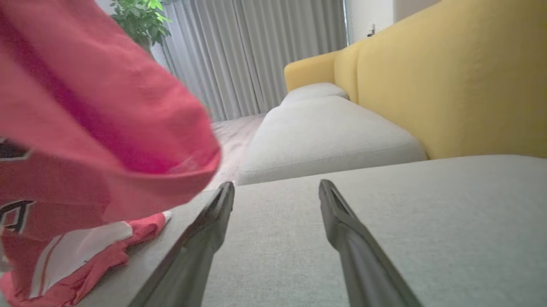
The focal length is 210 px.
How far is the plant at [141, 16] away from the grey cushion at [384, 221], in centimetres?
The distance from the plant at [141, 16] to the grey cushion at [384, 221] is 360.6 cm.

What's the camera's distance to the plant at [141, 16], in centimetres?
The range from the camera to the plant at [141, 16] is 260.2 cm.

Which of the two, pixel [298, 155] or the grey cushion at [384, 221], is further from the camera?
Between pixel [298, 155] and the grey cushion at [384, 221], the object deeper in the scene is pixel [298, 155].

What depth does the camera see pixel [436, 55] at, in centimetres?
Relative to the camera, pixel [436, 55] sits at a depth of 49.9 cm.

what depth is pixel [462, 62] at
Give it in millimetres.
The camera is separated from pixel [462, 62] by 427 mm.

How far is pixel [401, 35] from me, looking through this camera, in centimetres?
Looking through the camera, pixel [401, 35] is about 69.5 cm away.

